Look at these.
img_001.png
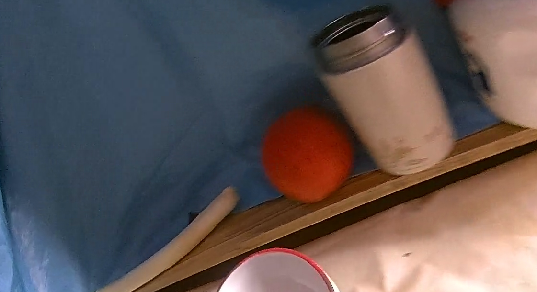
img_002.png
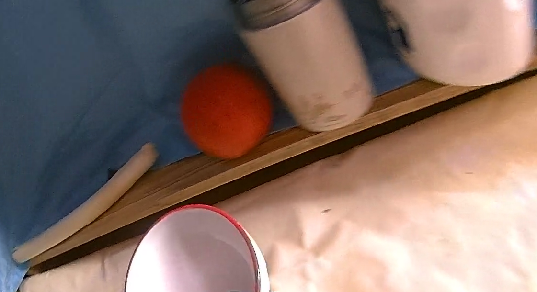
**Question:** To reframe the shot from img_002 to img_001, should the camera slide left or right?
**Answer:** left

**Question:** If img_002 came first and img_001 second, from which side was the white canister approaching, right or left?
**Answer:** left

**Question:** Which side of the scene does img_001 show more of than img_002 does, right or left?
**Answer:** left

